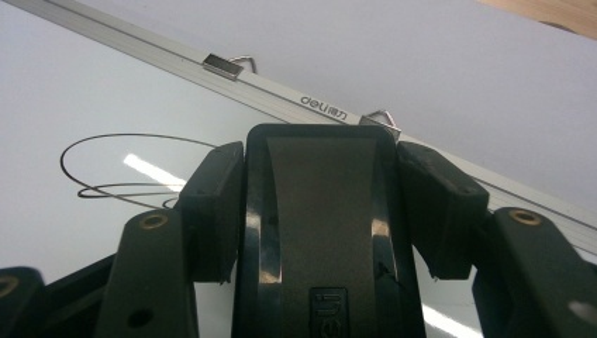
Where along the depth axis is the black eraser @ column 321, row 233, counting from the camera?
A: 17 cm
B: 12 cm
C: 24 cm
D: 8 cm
D
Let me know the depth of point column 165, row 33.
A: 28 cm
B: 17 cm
B
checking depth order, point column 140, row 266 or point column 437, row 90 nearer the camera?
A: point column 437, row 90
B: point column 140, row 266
B
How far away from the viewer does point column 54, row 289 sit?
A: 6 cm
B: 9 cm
A
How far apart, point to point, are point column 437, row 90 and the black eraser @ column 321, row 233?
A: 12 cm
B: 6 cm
A
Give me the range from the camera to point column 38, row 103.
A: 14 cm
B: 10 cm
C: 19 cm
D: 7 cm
A
